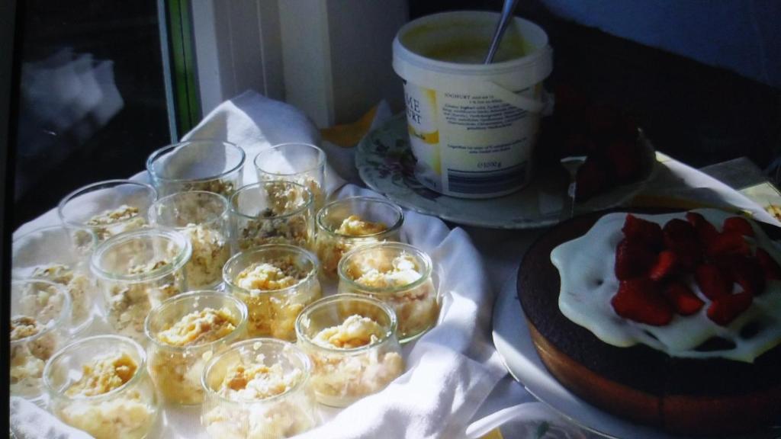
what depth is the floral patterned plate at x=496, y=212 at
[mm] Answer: 1003 mm.
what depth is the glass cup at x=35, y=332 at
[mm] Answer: 824 mm.
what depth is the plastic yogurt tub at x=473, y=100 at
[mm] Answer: 969 mm.
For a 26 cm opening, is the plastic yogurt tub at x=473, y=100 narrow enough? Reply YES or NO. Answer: YES.
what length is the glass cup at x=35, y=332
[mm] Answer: 82 mm.
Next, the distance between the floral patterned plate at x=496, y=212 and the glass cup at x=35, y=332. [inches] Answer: 15.3 in.
